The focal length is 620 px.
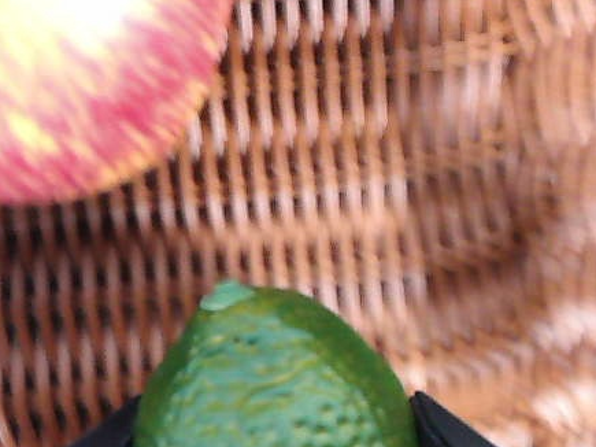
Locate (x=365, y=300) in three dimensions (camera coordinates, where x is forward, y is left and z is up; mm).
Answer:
(156, -17, -20)

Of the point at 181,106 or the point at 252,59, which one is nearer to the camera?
the point at 181,106

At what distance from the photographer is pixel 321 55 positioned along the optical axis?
15.5 centimetres

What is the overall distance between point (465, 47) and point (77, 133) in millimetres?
100

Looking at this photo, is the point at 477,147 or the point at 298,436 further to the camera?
the point at 477,147

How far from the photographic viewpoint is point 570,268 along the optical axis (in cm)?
13.9

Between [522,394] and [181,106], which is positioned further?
[522,394]

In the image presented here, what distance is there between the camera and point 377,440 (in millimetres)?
93

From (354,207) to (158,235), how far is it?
49 millimetres

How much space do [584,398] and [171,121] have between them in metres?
0.107

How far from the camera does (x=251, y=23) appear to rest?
0.502 feet

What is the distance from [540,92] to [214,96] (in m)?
0.075

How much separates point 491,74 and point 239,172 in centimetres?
6.5

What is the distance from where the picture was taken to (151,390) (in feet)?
0.335

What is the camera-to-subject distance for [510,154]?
0.151 meters

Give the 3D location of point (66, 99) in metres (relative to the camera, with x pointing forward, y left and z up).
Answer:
(0.089, 0.033, 0.018)

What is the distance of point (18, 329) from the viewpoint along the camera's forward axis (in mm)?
148

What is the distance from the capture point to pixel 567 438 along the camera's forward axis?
0.145 meters

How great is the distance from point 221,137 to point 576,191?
3.20 inches

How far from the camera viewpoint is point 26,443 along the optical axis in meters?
0.148

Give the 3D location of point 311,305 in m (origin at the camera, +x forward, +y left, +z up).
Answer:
(0.111, -0.002, -0.015)
